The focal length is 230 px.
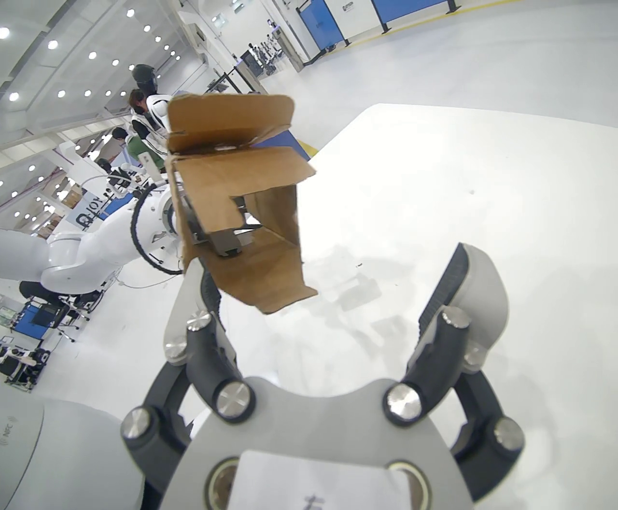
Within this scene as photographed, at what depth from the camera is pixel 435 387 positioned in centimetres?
6.1

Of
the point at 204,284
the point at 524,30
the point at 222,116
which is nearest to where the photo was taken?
the point at 204,284

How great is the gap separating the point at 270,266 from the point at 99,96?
7.991 meters

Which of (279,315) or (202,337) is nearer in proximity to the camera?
(202,337)

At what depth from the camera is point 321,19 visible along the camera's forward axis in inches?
173.06

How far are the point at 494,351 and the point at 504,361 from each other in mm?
12

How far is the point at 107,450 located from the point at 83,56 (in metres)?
7.316

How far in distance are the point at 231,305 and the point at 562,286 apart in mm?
553

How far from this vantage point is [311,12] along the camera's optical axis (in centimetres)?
442.5

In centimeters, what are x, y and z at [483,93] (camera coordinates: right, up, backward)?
(111.1, 100.5, -149.2)

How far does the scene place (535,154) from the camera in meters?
0.331

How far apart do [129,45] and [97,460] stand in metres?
7.666

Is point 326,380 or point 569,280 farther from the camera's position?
point 326,380

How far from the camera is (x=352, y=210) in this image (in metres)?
0.488

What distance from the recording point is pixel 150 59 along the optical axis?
17.105ft

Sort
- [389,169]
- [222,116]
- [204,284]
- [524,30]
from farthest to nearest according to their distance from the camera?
[524,30]
[389,169]
[222,116]
[204,284]

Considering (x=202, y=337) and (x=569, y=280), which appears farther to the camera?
(x=569, y=280)

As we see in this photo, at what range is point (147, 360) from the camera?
2.200 meters

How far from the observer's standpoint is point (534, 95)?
1.233 meters

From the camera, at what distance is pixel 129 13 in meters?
4.178

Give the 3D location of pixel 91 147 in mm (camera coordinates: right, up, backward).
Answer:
(-5372, 2326, -5111)

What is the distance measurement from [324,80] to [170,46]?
442.1 cm

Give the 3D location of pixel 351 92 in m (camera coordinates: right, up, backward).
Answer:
(0.447, 1.906, -2.864)
